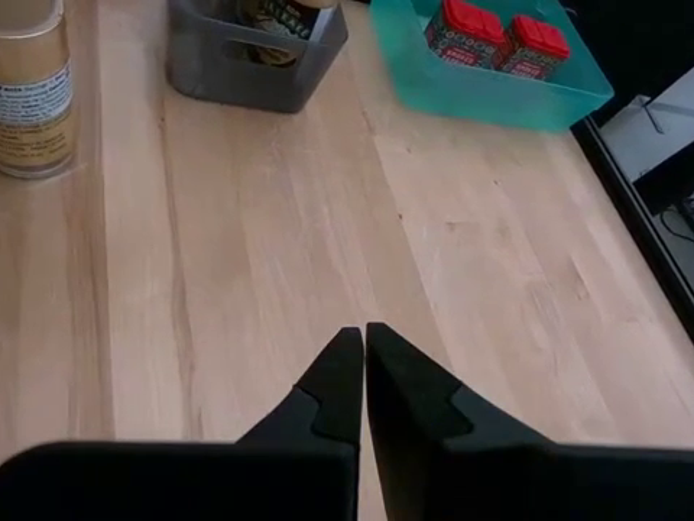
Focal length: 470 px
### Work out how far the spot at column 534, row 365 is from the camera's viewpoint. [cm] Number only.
39.5

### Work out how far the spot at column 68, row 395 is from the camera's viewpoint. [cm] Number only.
24.8

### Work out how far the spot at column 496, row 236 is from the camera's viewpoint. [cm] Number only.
45.2

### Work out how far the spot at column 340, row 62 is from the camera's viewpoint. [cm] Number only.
48.4

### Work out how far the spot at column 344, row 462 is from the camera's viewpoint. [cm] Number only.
3.5

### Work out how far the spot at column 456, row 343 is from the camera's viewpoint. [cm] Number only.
37.3

